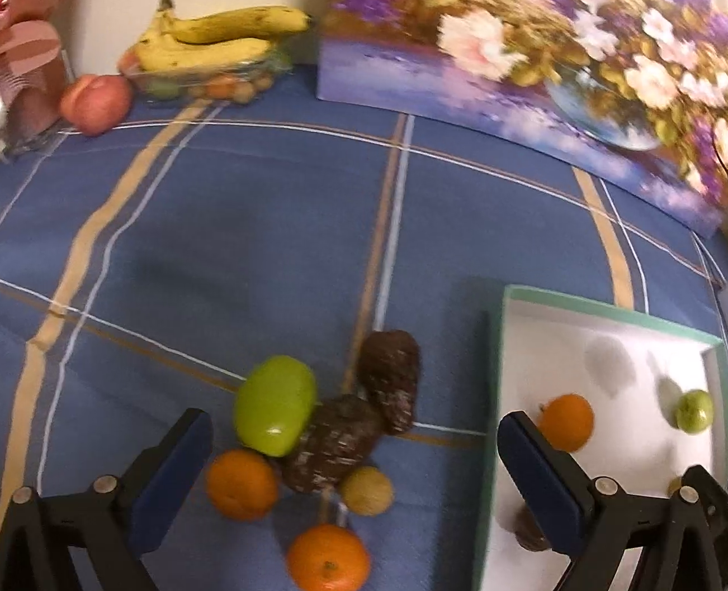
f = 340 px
Need depth of pixel <332, 515> from the camera. Give it in centimetres.
15.1 cm
Pixel <212, 40> closer than pixel <156, 508>? Answer yes or no.
no
For the log: distance between pixel <332, 515> and pixel <620, 460> (centimetres)?
20.0 cm
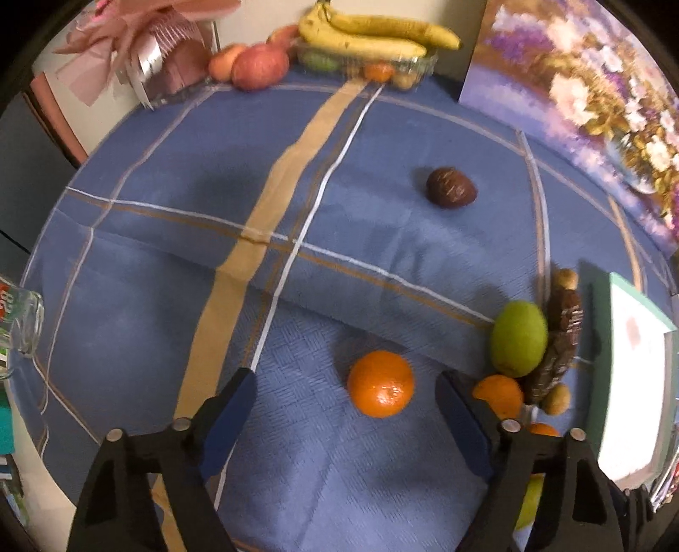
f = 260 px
Need depth of pixel <340, 346> from the camera. Give it in centimetres.
15.2 cm
For the log: distance between pixel <469, 424> and pixel <222, 371> (centimetres)?
13.7 cm
